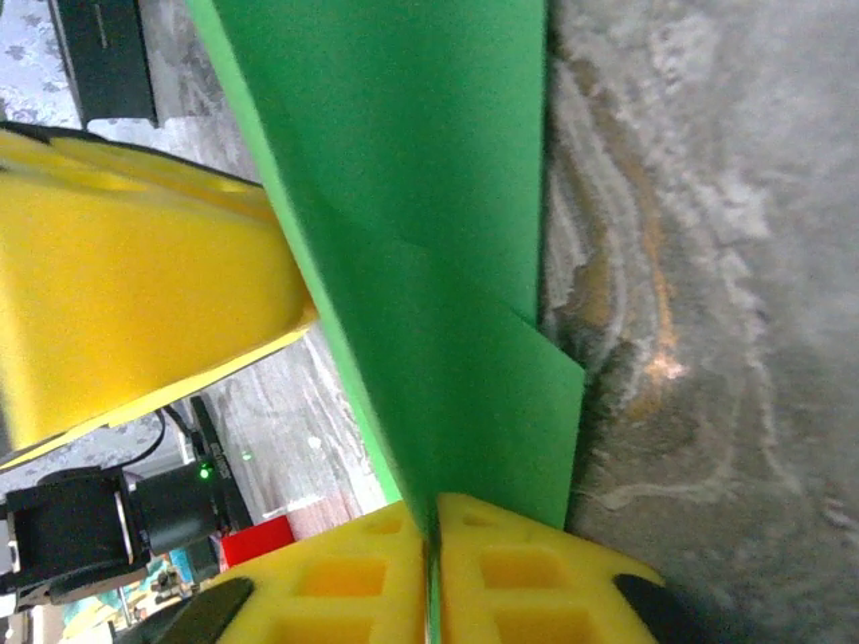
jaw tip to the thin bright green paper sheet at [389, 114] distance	2.7 in
